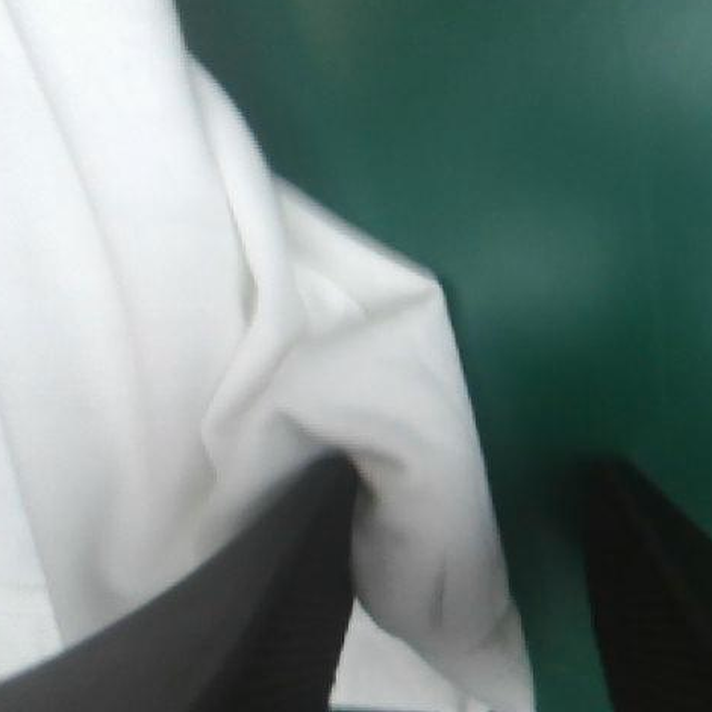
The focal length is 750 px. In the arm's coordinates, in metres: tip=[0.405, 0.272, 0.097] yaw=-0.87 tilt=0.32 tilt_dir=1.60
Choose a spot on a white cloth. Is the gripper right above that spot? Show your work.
White cloth: at (193, 334)
Spot straight below the gripper: (475, 509)
Offset right in the picture ≈ -0.043 m
Offset up in the picture ≈ 0.028 m
Picture right, in the arm's axes = (cos(yaw), sin(yaw)) = (cos(-0.87), sin(-0.87)) = (0.645, -0.764)
Picture up, in the arm's axes = (-sin(yaw), cos(yaw)) = (0.764, 0.645)
Move = offset right × picture right + offset up × picture up = -0.043 × (0.645, -0.764) + 0.028 × (0.764, 0.645) = (-0.006, 0.051) m
Target = tip + move = (0.405, 0.272) + (-0.006, 0.051) = (0.399, 0.323) m
Length of the move = √((-0.006)² + 0.051²) = 0.051 m
Lined up (within 0.02 m)? 0.051 ≥ 0.02, so no
